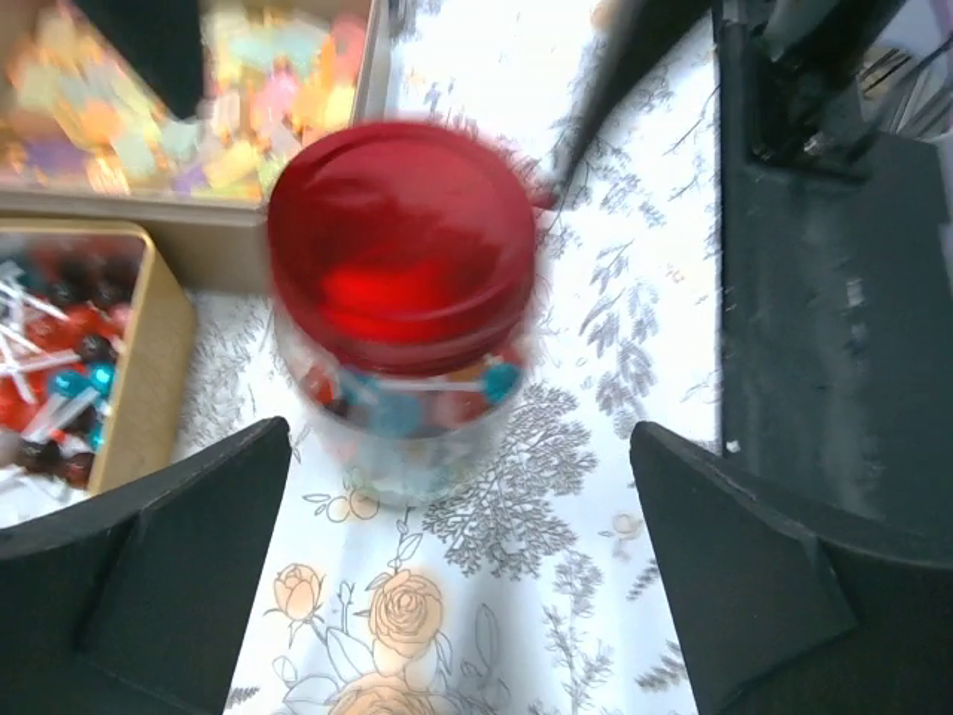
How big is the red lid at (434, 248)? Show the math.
Real size: about 5.4 cm
Edge pixels: (270, 248), (535, 248)
Size in the image = 535 - 270 = 265 px
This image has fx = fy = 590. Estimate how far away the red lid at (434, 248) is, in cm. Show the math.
Depth = focal length * real size / size in the image = 590 * 5.4 / 265 = 12.0 cm
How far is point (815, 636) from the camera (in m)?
0.071
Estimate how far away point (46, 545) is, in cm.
7.0
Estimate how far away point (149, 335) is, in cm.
20.8
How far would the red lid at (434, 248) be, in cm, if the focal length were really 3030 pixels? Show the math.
Depth = focal length * real size / size in the image = 3030 * 5.4 / 265 = 61.7 cm
